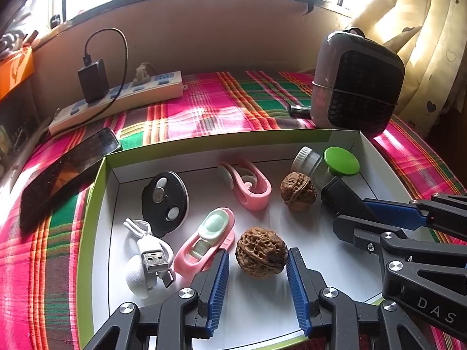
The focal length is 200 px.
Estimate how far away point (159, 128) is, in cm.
21.1
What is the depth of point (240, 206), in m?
0.154
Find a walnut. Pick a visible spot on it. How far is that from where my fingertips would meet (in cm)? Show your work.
Where the fingertips would meet: pixel (256, 255), depth ~ 13.1 cm
Walnut: pixel (261, 252), depth ~ 10.8 cm
Ahead = object depth - fingertip depth = 10.8 - 13.1 = -2.3 cm
Right of the fingertips ~ 0.3 cm
Down from the fingertips ~ -0.8 cm
Total distance = sqrt(ahead**2 + right**2 + down**2) = sqrt((-2.3)**2 + 0.3**2 + (-0.8)**2) = 2.5 cm
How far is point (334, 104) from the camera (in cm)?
19.9
